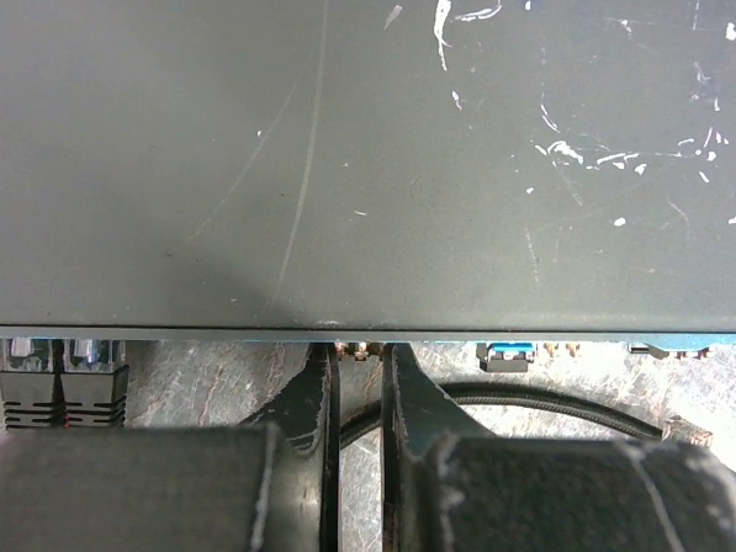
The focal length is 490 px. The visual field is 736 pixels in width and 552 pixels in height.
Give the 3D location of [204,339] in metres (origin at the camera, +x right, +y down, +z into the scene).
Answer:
(-0.039, 0.015, 0.114)

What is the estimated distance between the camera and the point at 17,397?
0.121 metres

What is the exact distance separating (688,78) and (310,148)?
9.6 centimetres

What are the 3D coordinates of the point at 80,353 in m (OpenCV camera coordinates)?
(-0.071, 0.019, 0.119)

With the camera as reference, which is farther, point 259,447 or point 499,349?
point 499,349

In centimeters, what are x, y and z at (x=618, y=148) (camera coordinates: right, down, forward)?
(6.2, -3.2, 11.9)

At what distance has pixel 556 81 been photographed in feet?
0.380

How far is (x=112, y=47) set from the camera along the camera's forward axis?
4.20 inches

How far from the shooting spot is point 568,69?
0.116 m

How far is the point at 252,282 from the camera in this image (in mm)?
114

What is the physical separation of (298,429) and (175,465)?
0.147 ft

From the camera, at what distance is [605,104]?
117 millimetres

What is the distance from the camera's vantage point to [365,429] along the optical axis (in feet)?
0.507

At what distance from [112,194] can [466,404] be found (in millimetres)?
120

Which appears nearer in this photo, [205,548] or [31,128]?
[205,548]

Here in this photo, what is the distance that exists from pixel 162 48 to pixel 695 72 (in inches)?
5.05

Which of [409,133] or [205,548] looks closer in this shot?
[205,548]

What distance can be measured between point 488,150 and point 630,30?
46mm

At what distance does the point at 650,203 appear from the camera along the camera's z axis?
4.76 inches

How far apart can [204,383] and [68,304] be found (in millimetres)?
51

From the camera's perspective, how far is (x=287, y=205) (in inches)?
4.44
